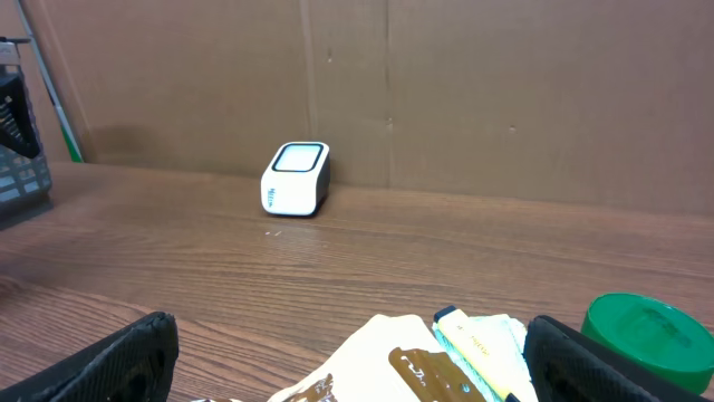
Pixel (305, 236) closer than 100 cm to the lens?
yes
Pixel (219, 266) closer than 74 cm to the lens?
yes
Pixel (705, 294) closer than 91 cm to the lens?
yes
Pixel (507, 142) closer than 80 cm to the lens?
yes
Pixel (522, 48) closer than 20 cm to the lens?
no
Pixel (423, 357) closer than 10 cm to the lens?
no
